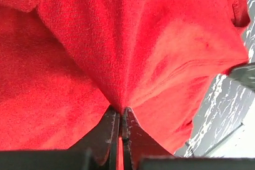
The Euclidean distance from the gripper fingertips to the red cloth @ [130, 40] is 4 cm.
